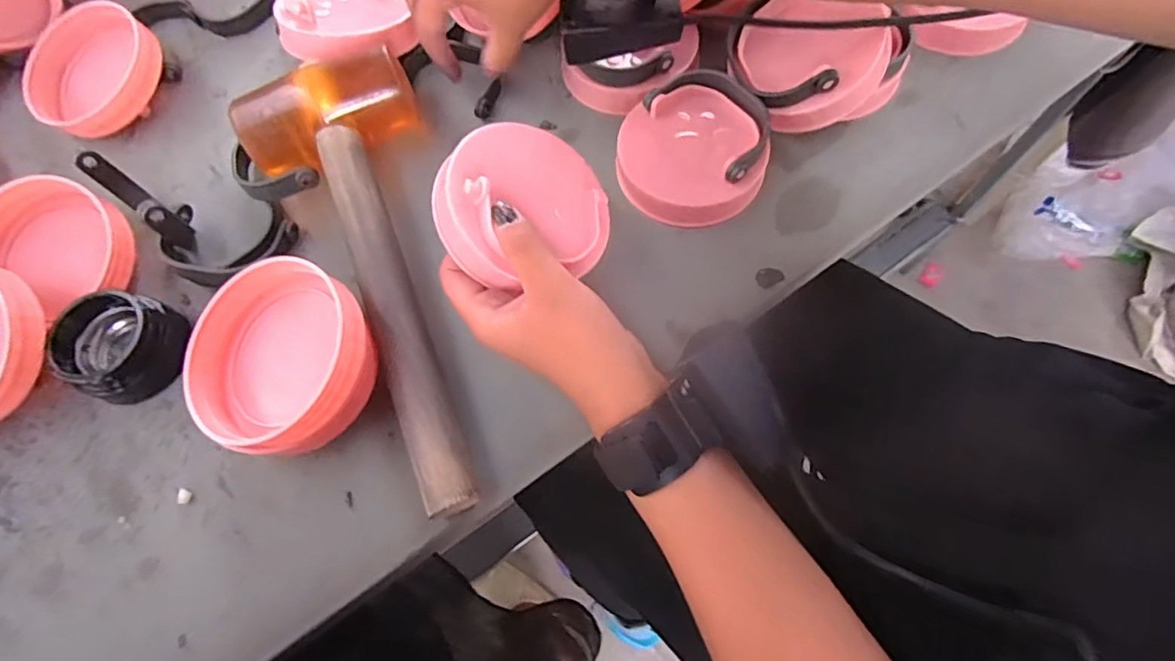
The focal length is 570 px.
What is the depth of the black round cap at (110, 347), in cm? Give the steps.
Opposite edges: (47, 341), (188, 341)
Real size ≈ 8.0 cm
Apparent size = 188 - 47 = 141 px
Depth = focal length × real size / apparent size = 570 × 8.0 / 141 = 32.3 cm
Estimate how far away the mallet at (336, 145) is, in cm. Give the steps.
Opposite edges: (268, 82), (478, 501)
Real size ≈ 27.4 cm
Apparent size = √((478 - 268)² + (501 - 82)²) = 469 px
Depth = focal length × real size / apparent size = 570 × 27.4 / 469 = 33.3 cm
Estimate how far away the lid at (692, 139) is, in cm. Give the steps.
Opposite edges: (695, 70), (694, 228)
Real size ≈ 10.1 cm
Apparent size = √((695 - 694)² + (228 - 70)²) = 158 px
Depth = focal length × real size / apparent size = 570 × 10.1 / 158 = 36.4 cm
